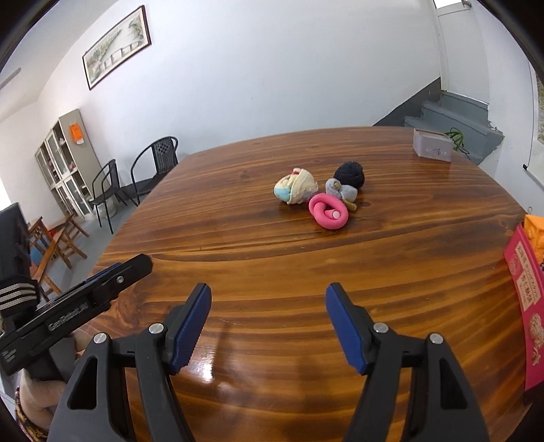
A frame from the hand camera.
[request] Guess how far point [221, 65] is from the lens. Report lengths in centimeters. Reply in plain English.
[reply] Relative to the camera, point [221, 65] sits at a depth of 140 centimeters.
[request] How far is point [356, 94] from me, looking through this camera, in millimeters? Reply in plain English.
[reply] Looking through the camera, point [356, 94] is about 1419 millimeters away.
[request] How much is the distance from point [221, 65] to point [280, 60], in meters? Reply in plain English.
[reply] A straight line from point [221, 65] to point [280, 60] would be 0.53 meters long.
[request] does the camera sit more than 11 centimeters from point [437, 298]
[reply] yes
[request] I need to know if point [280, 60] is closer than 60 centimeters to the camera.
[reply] no
